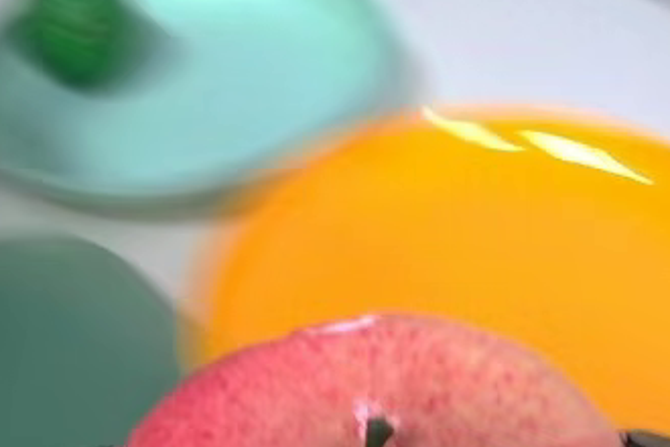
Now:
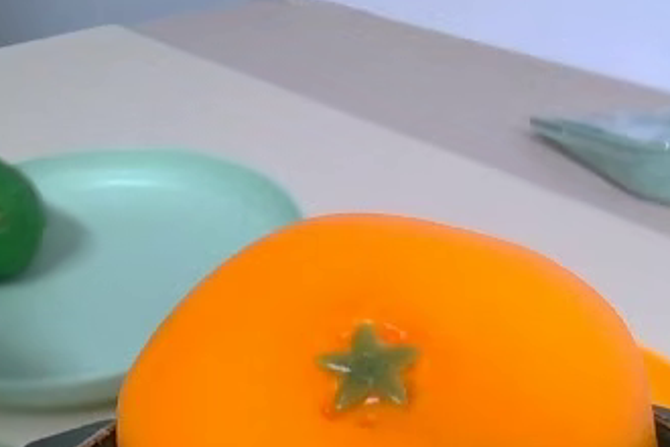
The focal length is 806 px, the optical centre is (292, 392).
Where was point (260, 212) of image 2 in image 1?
[355, 27]
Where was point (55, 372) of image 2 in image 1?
[151, 181]
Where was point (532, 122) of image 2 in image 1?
out of view
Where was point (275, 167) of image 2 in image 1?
out of view
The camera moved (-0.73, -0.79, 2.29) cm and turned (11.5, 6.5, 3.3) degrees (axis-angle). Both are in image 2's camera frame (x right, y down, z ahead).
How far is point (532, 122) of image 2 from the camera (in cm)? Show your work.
In image 1: out of view, so can't triangulate
Depth ≈ 50.3 cm
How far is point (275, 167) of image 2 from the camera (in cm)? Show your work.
In image 1: out of view, so can't triangulate
Depth ≈ 46.5 cm
